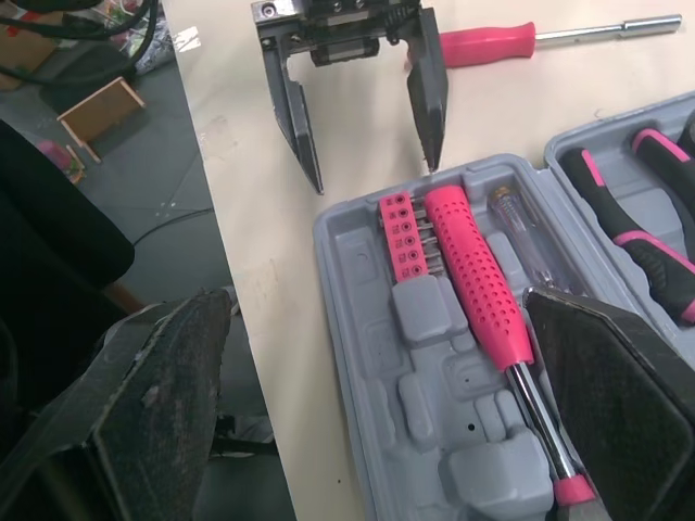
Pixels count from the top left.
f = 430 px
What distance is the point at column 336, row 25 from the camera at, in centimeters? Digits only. 21.1
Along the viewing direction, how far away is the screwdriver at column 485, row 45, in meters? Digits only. 0.306
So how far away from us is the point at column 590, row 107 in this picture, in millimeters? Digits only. 275
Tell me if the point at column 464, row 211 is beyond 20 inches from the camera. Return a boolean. false
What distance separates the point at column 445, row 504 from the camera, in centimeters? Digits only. 15.8
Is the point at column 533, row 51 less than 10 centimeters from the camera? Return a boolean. false
